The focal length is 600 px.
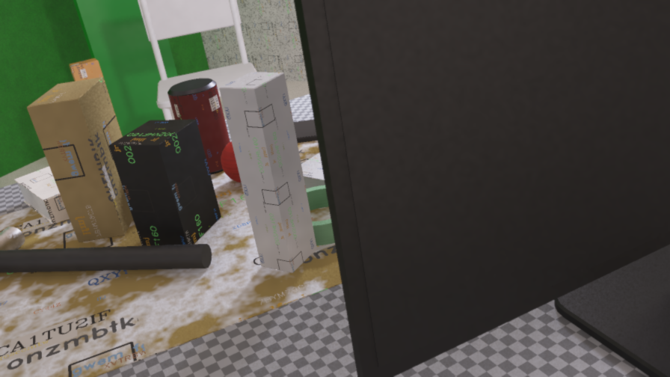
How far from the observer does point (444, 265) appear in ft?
1.006

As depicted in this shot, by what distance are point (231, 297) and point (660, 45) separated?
40.4 centimetres

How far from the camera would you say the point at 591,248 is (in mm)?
354

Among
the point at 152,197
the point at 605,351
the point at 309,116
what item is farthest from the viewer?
the point at 309,116

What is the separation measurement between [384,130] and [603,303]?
29.8 cm

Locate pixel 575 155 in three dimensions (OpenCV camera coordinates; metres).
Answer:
(0.128, -0.017, 0.321)

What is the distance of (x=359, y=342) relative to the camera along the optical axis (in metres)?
0.300

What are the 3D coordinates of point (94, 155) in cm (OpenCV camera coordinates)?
(-26.5, -3.7, 66.5)

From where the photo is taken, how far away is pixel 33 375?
0.504 metres

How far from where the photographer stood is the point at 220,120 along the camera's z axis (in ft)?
2.693

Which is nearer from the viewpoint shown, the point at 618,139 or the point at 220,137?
the point at 618,139

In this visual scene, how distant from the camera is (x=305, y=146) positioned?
2.900ft

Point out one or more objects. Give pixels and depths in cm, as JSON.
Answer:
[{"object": "box", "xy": [83, 156], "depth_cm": 66.5}, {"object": "can", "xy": [206, 113], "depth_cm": 80.2}]

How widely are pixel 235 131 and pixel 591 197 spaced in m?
0.311

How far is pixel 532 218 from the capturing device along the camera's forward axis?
0.323 meters

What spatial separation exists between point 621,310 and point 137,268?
45.3 centimetres

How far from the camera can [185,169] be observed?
2.119 ft

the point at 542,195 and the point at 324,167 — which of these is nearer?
the point at 324,167
